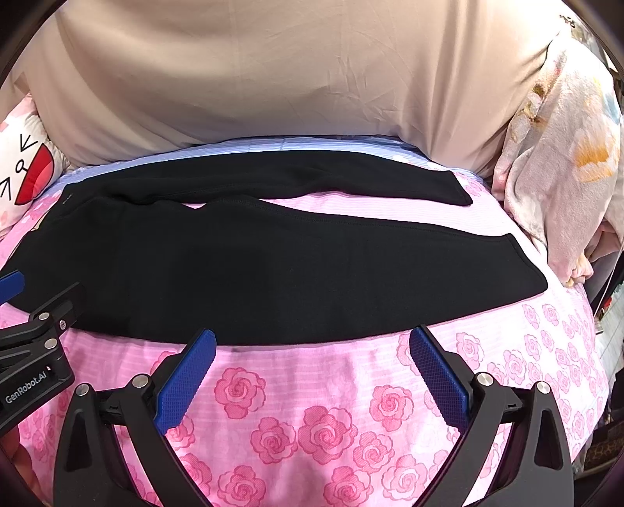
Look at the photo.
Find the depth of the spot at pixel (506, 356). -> approximately 231mm
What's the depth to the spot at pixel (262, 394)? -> approximately 203mm
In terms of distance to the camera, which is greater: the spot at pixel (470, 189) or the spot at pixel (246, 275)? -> the spot at pixel (470, 189)
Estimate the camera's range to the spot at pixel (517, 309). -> approximately 287mm
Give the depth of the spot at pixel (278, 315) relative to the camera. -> approximately 269mm
